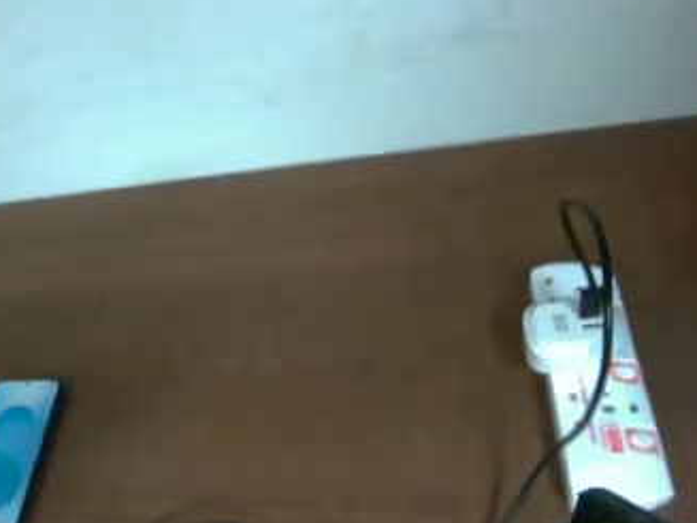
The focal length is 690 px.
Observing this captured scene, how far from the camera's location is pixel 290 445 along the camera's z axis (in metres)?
0.57

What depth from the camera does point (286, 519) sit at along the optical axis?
1.752ft

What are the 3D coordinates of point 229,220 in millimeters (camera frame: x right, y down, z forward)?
(-131, -44, 745)

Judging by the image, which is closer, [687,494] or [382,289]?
[687,494]

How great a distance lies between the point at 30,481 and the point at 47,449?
0.03m

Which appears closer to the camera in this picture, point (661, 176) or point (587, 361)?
point (587, 361)

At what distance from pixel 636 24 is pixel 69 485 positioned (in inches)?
25.63

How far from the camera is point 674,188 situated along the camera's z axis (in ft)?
2.30

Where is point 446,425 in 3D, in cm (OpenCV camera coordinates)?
(7.6, 13.1, 57.1)

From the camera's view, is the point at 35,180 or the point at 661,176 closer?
the point at 661,176

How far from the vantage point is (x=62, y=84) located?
0.69m

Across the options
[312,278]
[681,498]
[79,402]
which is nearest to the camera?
[681,498]

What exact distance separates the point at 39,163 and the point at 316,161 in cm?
32.5

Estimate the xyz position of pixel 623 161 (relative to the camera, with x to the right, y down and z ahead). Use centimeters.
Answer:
(26.7, -9.9, 73.1)

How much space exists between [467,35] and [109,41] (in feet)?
1.12

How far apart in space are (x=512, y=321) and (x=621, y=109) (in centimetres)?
26.9

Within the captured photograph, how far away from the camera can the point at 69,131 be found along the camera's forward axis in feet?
2.41

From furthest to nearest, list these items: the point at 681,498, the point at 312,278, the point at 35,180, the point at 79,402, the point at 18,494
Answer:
1. the point at 35,180
2. the point at 312,278
3. the point at 79,402
4. the point at 18,494
5. the point at 681,498

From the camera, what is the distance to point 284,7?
635mm

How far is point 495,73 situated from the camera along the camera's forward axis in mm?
704

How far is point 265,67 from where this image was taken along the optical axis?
27.00 inches

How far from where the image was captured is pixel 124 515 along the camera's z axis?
1.792 feet

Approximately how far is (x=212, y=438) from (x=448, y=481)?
196mm
